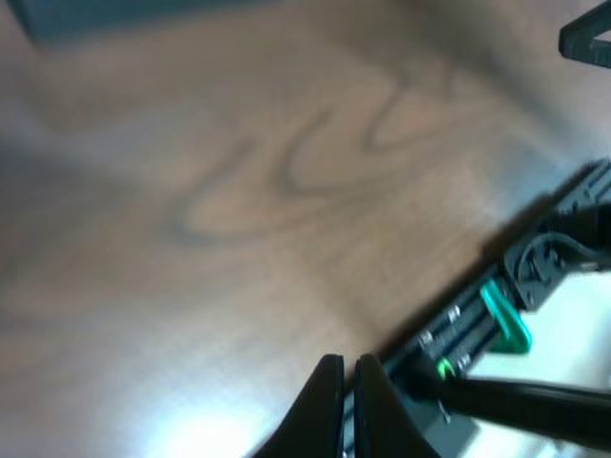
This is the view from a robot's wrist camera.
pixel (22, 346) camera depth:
25.2 centimetres.
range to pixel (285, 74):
36.5 centimetres.
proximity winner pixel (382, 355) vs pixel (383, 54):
Pixel (382, 355).
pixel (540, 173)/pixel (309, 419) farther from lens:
Pixel (540, 173).
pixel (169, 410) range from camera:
27.6 centimetres.
